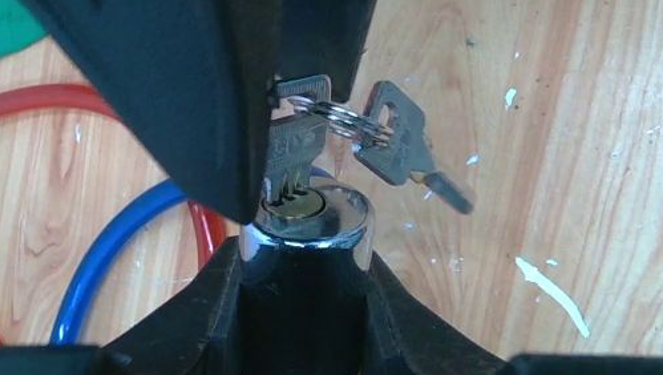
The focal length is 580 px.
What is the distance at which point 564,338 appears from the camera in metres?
0.198

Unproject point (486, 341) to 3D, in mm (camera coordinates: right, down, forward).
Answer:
(56, 55, 208)

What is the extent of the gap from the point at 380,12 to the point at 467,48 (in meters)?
0.039

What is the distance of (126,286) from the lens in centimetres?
27.8

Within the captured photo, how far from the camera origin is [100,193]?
11.40 inches

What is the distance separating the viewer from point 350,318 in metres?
0.107

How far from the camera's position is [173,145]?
0.080 meters

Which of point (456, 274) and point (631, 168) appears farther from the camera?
point (456, 274)

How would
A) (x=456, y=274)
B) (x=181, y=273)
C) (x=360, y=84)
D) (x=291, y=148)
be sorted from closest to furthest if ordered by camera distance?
(x=291, y=148)
(x=456, y=274)
(x=360, y=84)
(x=181, y=273)

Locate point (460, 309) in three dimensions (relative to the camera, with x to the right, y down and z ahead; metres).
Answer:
(0.047, 0.045, 0.213)

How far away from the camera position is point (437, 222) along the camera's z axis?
0.717 feet

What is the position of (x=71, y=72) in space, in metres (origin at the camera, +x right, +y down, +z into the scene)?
(-0.140, -0.062, 0.304)

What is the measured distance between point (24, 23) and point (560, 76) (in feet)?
0.936

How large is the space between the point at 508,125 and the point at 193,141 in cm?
15.7

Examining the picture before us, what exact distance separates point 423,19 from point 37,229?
23.0 centimetres

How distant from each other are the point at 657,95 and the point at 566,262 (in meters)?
0.063

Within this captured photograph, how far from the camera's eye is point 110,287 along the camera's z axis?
0.283m

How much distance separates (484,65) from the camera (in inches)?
8.47

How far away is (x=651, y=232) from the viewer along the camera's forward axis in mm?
190

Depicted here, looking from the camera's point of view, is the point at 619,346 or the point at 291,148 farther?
the point at 619,346

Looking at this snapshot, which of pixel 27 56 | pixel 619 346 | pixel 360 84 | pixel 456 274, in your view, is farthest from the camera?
pixel 27 56
